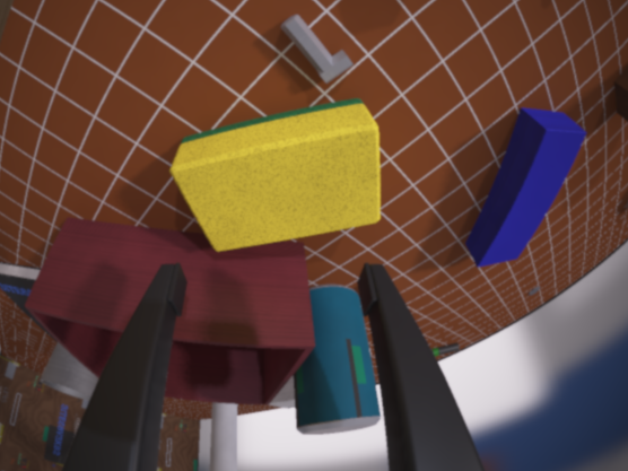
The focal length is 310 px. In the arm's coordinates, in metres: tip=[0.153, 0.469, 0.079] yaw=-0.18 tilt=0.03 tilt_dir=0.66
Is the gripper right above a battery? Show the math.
Battery: pixel (445, 349)
Where the gripper would land: (270, 209)
Error right in the image ≈ 0.280 m
Error up in the image ≈ -0.338 m
Image right, in the arm's axes = (cos(yaw), sin(yaw)) = (cos(-0.18), sin(-0.18)) = (0.984, -0.179)
Image up, in the arm's axes = (-sin(yaw), cos(yaw)) = (0.179, 0.984)
Move = error right · image right + error up · image up = 0.280 · (0.984, -0.179) + (-0.338) · (0.179, 0.984) = (0.215, -0.383) m
New position = tip + move = (0.153, 0.469) + (0.215, -0.383) = (0.368, 0.086) m
Length of the move = √(0.215² + (-0.383)²) = 0.439 m
Lined up (within 0.02 m)? 0.439 ≥ 0.02, so no
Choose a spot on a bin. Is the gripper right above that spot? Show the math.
Bin: pixel (215, 307)
Where the gripper would land: (270, 209)
Error right in the image ≈ -0.033 m
Error up in the image ≈ -0.053 m
Image right, in the arm's axes = (cos(yaw), sin(yaw)) = (cos(-0.18), sin(-0.18)) = (0.984, -0.179)
Image up, in the arm's axes = (-sin(yaw), cos(yaw)) = (0.179, 0.984)
Move = error right · image right + error up · image up = -0.033 · (0.984, -0.179) + (-0.053) · (0.179, 0.984) = (-0.042, -0.046) m
New position = tip + move = (0.153, 0.469) + (-0.042, -0.046) = (0.111, 0.423) m
Length of the move = √((-0.042)² + (-0.046)²) = 0.062 m
Lined up (within 0.02 m)? 0.062 ≥ 0.02, so no
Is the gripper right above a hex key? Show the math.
Hex key: pixel (315, 50)
Where the gripper would land: (270, 209)
Error right in the image ≈ 0.020 m
Error up in the image ≈ 0.074 m
Image right, in the arm's axes = (cos(yaw), sin(yaw)) = (cos(-0.18), sin(-0.18)) = (0.984, -0.179)
Image up, in the arm's axes = (-sin(yaw), cos(yaw)) = (0.179, 0.984)
Move = error right · image right + error up · image up = 0.020 · (0.984, -0.179) + 0.074 · (0.179, 0.984) = (0.033, 0.069) m
New position = tip + move = (0.153, 0.469) + (0.033, 0.069) = (0.186, 0.538) m
Length of the move = √(0.033² + 0.069²) = 0.076 m
Lined up (within 0.02 m)? 0.076 ≥ 0.02, so no
